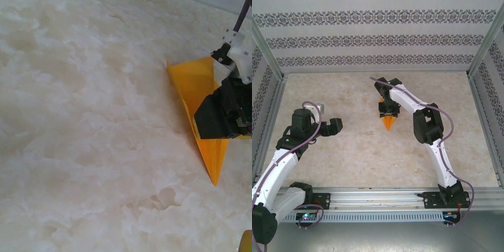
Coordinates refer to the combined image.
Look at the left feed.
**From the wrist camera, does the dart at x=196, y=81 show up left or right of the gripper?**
Right, as far as I can tell.

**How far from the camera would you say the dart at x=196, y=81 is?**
39 cm or so.

